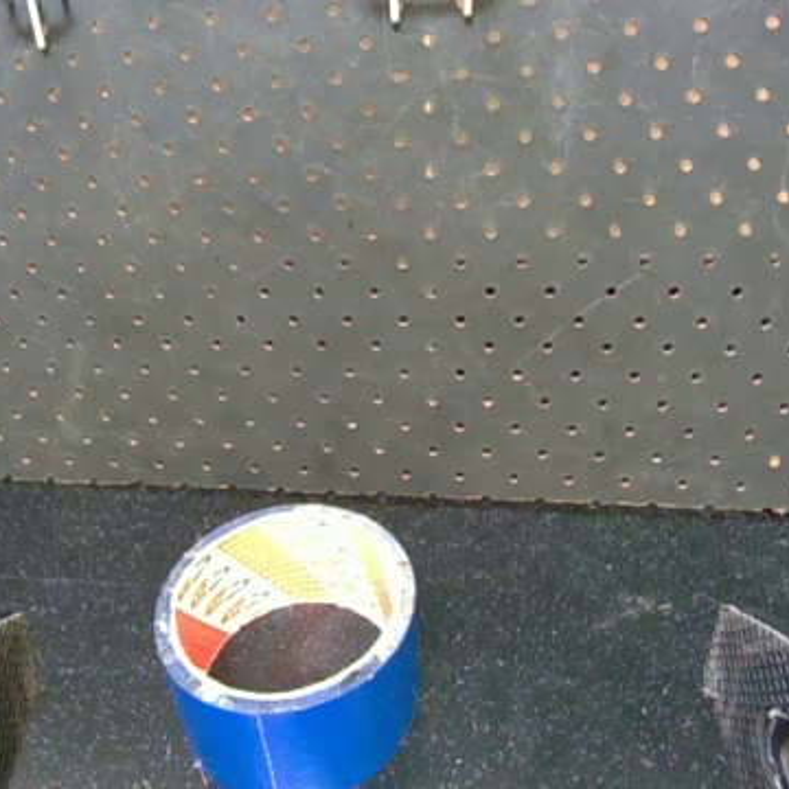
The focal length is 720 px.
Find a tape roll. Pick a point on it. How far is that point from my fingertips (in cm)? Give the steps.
Where the fingertips would meet: at (375, 622), depth: about 9.9 cm
Tape roll: at (286, 601), depth: about 29.0 cm
Forward = object depth - fingertip depth = 29.0 - 9.9 = 19.1 cm
Right of the fingertips: about -3.6 cm
Down from the fingertips: about 5.0 cm
Straight-line distance = sqrt(forward^2 + right^2 + down^2) = sqrt(19.1^2 + (-3.6)^2 + 5.0^2) = 20.1 cm
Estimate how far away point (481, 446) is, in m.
0.339
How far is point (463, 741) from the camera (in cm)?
24.2
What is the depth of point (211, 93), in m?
0.303
